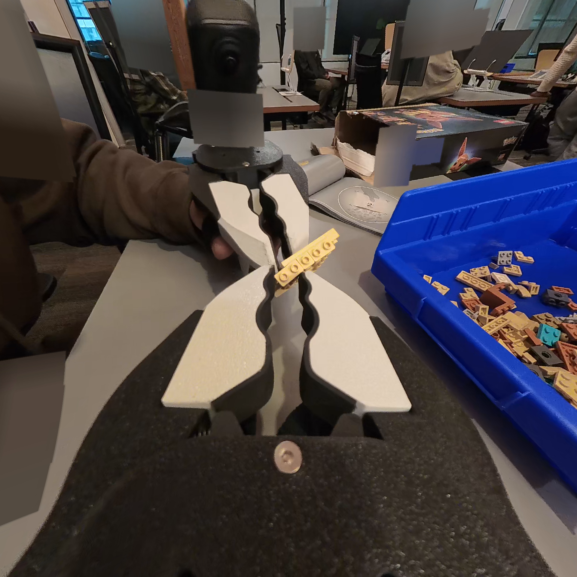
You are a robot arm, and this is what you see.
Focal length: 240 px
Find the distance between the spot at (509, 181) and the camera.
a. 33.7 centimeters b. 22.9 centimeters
b
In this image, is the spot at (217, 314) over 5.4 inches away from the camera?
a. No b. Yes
a
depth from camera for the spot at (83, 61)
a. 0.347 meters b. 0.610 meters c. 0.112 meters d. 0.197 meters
b
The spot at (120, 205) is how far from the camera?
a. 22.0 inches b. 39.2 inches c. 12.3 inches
c
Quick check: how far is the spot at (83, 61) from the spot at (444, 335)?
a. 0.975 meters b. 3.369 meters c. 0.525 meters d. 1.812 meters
a
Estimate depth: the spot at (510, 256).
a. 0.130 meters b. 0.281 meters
b
